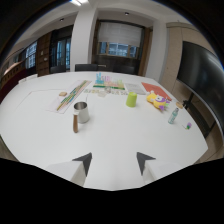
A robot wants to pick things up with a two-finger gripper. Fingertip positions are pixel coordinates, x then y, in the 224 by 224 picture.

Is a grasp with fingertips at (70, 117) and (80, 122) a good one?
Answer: Yes

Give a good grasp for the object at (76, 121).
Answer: [[71, 120], [79, 121]]

